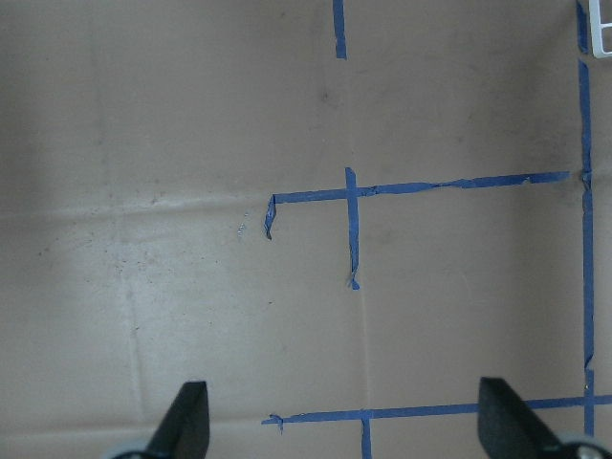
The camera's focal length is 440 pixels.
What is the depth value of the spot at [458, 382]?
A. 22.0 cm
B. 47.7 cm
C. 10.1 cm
B
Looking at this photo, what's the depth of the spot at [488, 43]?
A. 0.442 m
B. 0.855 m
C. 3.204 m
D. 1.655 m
A
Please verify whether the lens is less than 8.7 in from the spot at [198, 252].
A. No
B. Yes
A
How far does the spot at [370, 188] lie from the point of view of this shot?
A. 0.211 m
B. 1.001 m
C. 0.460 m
C
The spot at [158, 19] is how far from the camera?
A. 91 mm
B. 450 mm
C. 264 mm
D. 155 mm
B
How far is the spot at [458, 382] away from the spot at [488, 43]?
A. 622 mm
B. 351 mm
B
